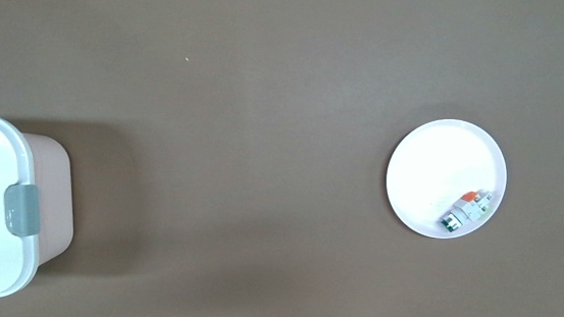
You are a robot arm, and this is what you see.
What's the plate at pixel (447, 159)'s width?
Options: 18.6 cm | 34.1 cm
18.6 cm
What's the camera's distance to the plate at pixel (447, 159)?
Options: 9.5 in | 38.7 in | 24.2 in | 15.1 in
24.2 in
